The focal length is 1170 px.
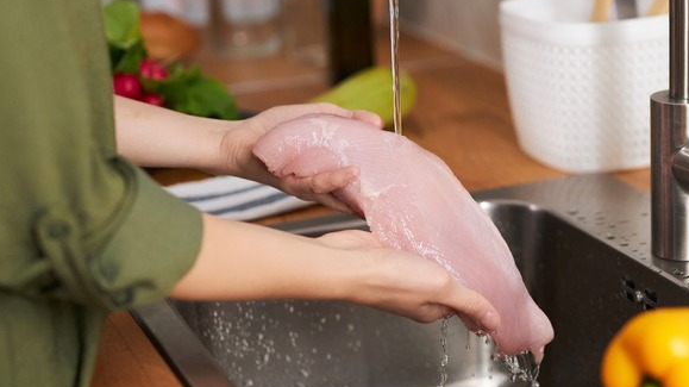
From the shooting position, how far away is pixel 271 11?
6.96ft

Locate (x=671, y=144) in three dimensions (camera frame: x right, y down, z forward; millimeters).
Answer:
(298, -44, 1052)

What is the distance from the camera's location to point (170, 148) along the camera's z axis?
107 centimetres

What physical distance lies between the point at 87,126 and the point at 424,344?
0.64 m

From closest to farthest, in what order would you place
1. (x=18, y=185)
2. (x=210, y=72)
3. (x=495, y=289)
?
1. (x=18, y=185)
2. (x=495, y=289)
3. (x=210, y=72)

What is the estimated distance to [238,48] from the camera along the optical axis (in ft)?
6.94

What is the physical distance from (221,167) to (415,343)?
1.02 feet

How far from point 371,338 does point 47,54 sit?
634mm

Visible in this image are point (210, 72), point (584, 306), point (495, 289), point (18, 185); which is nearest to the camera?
point (18, 185)

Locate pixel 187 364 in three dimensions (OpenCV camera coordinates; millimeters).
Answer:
(-127, 138, 950)

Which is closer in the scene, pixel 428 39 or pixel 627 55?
pixel 627 55

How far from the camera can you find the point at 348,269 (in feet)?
2.63

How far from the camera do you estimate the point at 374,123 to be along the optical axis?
1074 mm

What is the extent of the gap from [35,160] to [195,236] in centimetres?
11

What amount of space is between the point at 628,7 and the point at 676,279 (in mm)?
454

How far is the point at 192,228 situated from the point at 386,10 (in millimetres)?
1500

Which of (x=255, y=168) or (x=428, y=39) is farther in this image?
(x=428, y=39)

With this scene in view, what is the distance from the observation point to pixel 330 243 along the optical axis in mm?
834

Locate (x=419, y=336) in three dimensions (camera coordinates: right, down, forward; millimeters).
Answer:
(81, 154, 1260)

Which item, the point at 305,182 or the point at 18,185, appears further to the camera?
the point at 305,182

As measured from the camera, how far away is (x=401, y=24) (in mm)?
2247

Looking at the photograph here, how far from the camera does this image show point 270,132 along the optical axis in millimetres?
1042

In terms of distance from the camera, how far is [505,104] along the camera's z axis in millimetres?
1676
